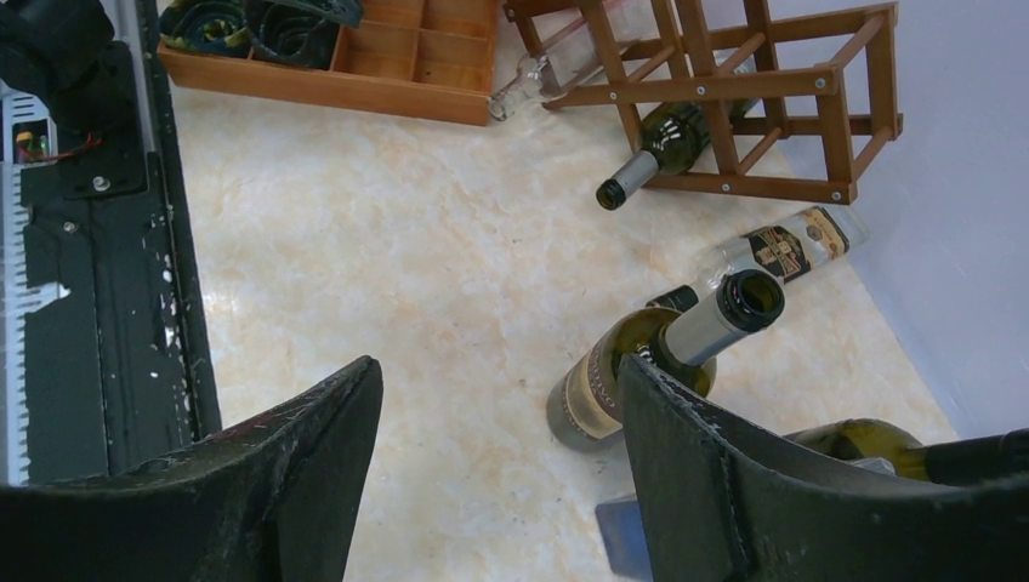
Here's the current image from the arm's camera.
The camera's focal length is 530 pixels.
To get the bottle at 680,340 onto the brown wooden wine rack at 712,85, is the required image direction down or up?
up

Relative to the bottle at 680,340, where is the black cap at 751,300 along the camera's left/right, up/down and forward/back axes?
right 2.1 centimeters, up 2.2 centimeters and back 4.1 centimeters

So to get the brown wooden wine rack at 712,85 to the black cap at 751,300, are we moving it closer to the camera or farther from the camera?
closer

I need to know whether the black cap at 751,300 is too wide for fingers that open to 4.5 centimeters. Is it? (yes/no)
no

For the brown wooden wine rack at 712,85 to end up horizontally centred in the image, which way sideways does it need to move?
left

